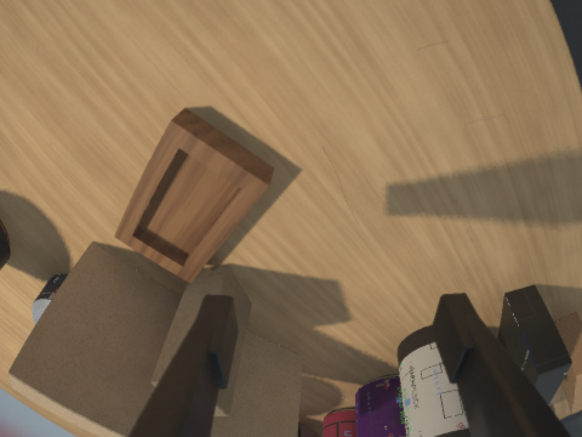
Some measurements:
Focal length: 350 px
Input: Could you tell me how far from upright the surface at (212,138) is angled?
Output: 1 deg
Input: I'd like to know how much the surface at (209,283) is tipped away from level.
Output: 90 deg
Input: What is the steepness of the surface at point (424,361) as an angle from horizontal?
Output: 90 deg
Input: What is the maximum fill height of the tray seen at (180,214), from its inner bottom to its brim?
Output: 8 mm
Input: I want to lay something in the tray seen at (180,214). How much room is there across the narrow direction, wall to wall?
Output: 32 mm
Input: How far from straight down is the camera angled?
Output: 36 deg
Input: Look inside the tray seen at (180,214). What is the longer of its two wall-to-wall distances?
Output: 62 mm
